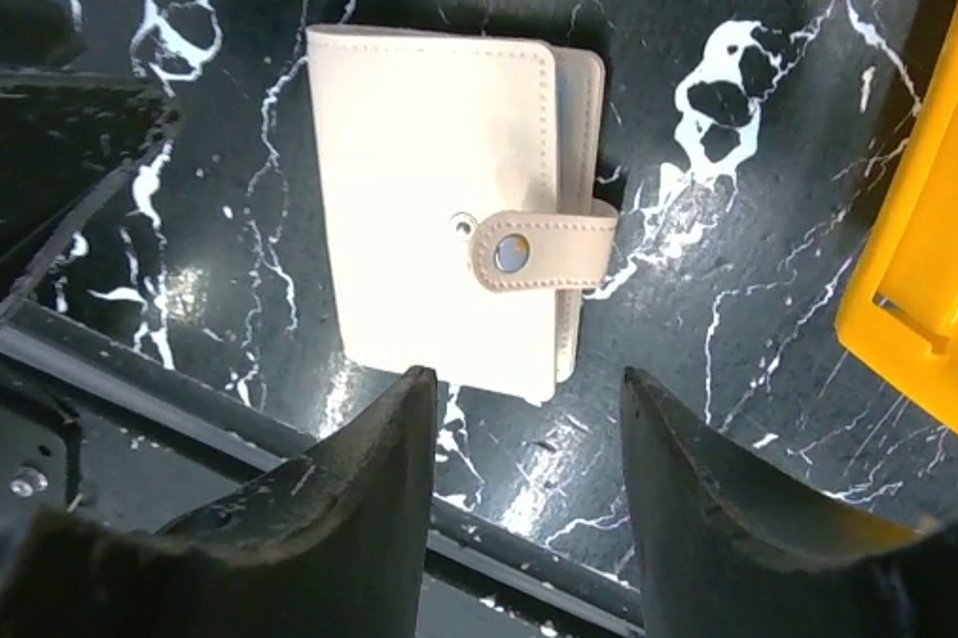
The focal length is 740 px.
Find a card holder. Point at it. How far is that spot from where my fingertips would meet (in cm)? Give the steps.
Where the fingertips would meet: at (530, 388), depth ≈ 14.9 cm
Card holder: at (459, 142), depth ≈ 19.4 cm
Forward = object depth − fingertip depth = 19.4 − 14.9 = 4.5 cm
Right of the fingertips ≈ -1.9 cm
Down from the fingertips ≈ -5.8 cm
Distance = √(forward² + right² + down²) = √(4.5² + (-1.9)² + (-5.8)²) = 7.6 cm
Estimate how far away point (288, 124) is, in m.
0.23
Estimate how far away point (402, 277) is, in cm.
22.1
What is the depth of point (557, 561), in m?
0.30
